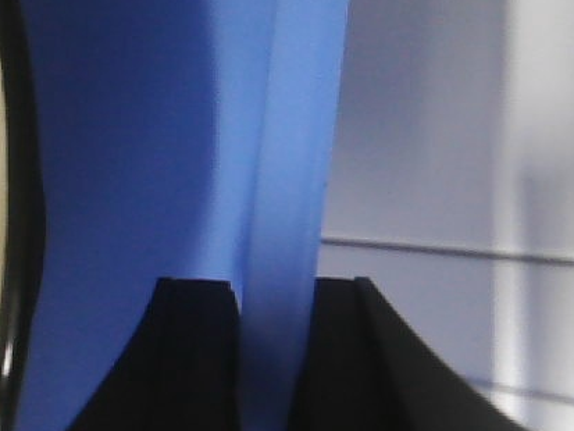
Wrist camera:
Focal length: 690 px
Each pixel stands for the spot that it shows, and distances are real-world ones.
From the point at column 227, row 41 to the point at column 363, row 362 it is 0.130 meters.
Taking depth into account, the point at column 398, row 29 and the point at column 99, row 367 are 0.137 meters apart.
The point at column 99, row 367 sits 0.197 meters from the camera.
